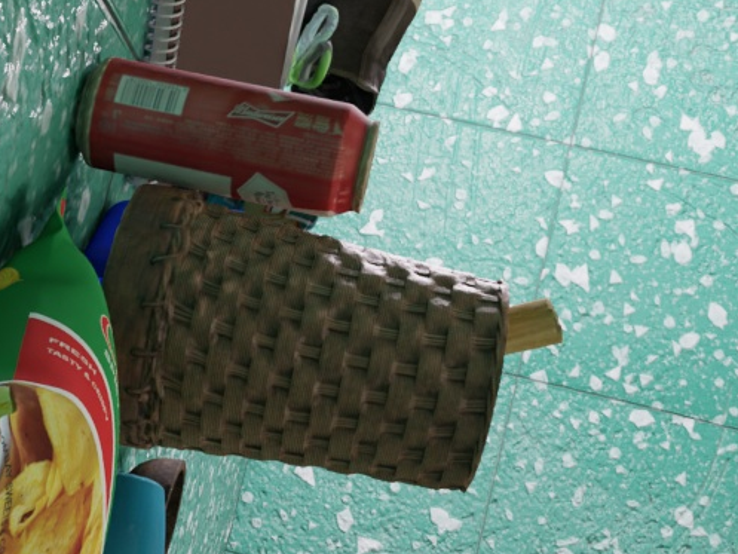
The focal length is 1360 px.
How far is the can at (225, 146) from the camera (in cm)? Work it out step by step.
Edge pixels: (77, 110), (370, 168)
Actual span ≈ 17.3 cm
Apparent span = √((370 − 77)² + (168 − 110)²) = 299 px
Depth = focal length × actual span / apparent span = 1360 × 17.3 / 299 = 78.7 cm
